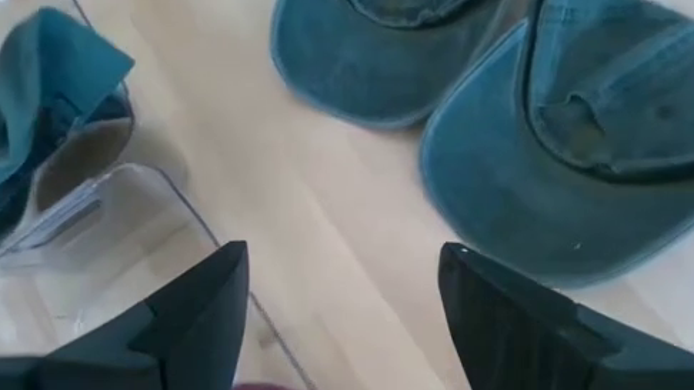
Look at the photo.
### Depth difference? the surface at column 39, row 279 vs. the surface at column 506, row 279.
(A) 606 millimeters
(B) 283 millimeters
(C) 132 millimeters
(B) 283 millimeters

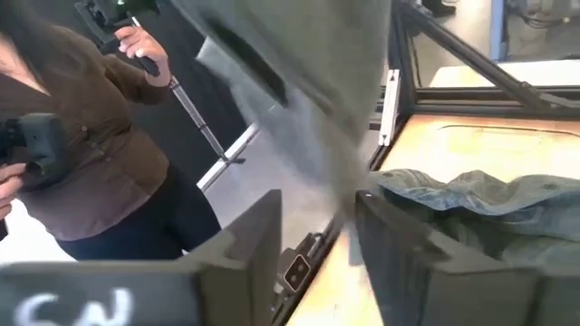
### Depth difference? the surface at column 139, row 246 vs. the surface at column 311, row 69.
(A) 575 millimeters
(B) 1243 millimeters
(A) 575 millimeters

